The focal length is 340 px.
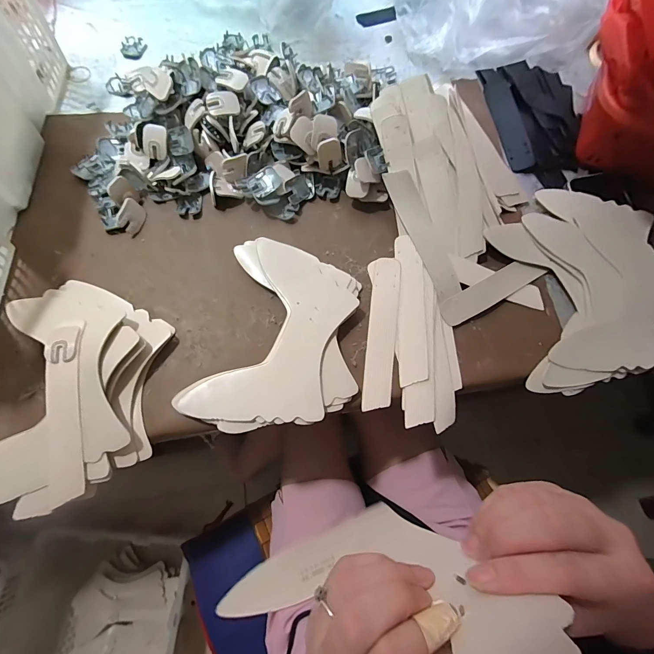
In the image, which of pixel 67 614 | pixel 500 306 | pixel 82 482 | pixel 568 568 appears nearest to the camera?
pixel 568 568

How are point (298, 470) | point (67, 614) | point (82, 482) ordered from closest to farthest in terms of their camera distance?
point (82, 482)
point (298, 470)
point (67, 614)

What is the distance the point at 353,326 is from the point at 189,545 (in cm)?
44.7

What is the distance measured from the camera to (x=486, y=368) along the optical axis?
399 millimetres

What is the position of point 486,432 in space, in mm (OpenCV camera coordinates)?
(504, 335, 1085)

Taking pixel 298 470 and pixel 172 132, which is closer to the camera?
pixel 172 132

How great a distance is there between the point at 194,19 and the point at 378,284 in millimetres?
548

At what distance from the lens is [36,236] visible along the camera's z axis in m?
0.418

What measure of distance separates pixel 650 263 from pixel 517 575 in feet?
1.485

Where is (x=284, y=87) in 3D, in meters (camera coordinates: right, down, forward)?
(-0.057, -0.322, 0.464)

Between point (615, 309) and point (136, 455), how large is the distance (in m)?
0.572

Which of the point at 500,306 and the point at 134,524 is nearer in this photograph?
the point at 500,306

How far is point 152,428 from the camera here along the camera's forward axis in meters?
0.358

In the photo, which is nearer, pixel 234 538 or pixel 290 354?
pixel 290 354

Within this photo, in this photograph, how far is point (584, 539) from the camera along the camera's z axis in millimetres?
175

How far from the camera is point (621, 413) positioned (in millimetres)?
1185

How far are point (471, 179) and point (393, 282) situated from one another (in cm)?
15.8

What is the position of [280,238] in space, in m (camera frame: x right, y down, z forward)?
(-0.060, -0.112, 0.439)

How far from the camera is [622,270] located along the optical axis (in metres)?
0.433

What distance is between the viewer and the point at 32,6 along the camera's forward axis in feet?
1.444

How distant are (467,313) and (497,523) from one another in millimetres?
260

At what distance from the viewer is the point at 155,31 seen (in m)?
0.551

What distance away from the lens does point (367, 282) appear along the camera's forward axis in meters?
0.425
